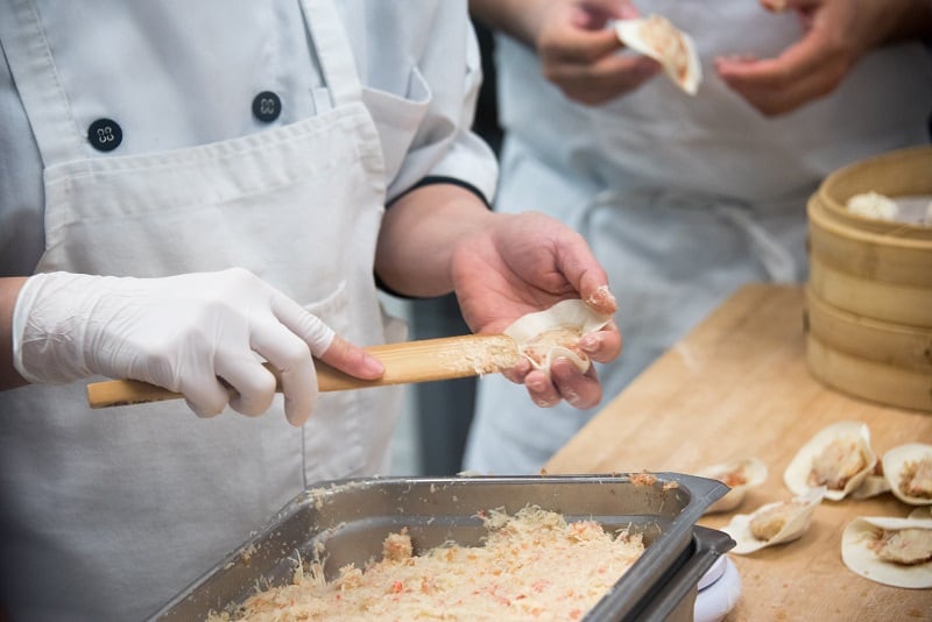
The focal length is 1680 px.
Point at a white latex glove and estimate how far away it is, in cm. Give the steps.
Position in the image: (174, 336)
Edge pixels: (13, 317), (320, 354)
Size in the image = sqrt((320 - 13)^2 + (354 - 317)^2) = 309 px
True size ≈ 16.7 cm
Depth = focal length * true size / size in the image = 1680 * 16.7 / 309 = 90.8 cm
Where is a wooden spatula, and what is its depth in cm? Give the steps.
Position in the image: (336, 380)
Edge pixels: (87, 397), (517, 352)
Size in the image = sqrt((517 - 87)^2 + (397 - 352)^2) = 432 px
True size ≈ 25.0 cm
Depth = focal length * true size / size in the image = 1680 * 25.0 / 432 = 97.2 cm
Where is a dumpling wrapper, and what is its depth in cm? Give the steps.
Position in the image: (556, 333)
Edge pixels: (517, 345), (611, 317)
Size in the image = sqrt((611 - 517)^2 + (345 - 317)^2) = 98 px
True size ≈ 6.1 cm
Depth = focal length * true size / size in the image = 1680 * 6.1 / 98 = 104.6 cm
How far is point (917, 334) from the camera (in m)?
1.194
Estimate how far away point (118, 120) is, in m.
0.990
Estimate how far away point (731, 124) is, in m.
1.471
